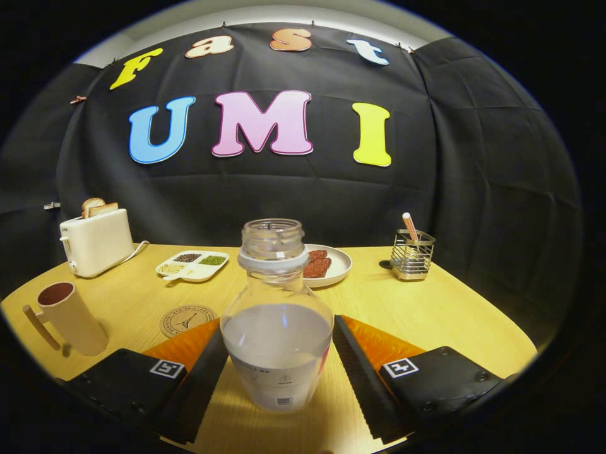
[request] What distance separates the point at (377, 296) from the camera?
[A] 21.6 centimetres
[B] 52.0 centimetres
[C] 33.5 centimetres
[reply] C
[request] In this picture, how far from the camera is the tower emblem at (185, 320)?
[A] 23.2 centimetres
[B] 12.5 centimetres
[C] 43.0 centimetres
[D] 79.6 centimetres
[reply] A
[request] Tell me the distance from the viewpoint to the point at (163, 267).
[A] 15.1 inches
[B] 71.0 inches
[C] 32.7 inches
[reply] A
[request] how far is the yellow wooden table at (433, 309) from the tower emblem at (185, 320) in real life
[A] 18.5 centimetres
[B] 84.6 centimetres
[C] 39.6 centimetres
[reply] C
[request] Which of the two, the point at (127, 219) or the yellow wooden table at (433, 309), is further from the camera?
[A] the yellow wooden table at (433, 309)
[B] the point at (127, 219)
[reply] B
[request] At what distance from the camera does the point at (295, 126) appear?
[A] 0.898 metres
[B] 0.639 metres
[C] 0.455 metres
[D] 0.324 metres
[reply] B
